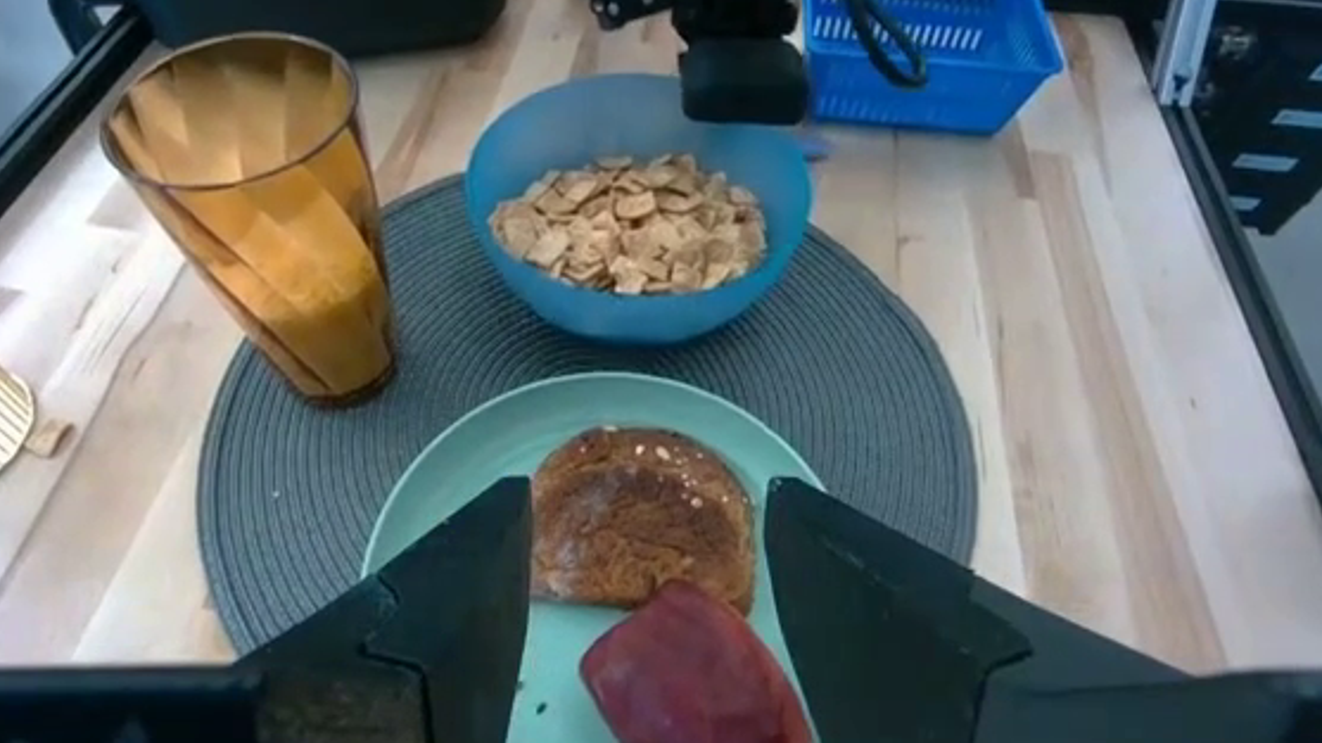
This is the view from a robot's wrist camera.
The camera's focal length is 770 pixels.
Input: For the toast slice near (634,511) and the amber tumbler near (269,214), which is farther from the camera?
Output: toast slice
Input: Estimate the real-world distance between the red fruit near (694,677) and the amber tumbler near (269,214). Answer in centimeters. Digits only.
Output: 21.5
Input: Is the amber tumbler near (269,214) more than 20 centimeters in width?
Output: No
Input: How long is the amber tumbler near (269,214) please? Answer in centimeters. Digits only.
Output: 13.5
Input: How far back from the lens is the red fruit near (694,677)? Answer in centimeters. Digits only.
Output: 25.9
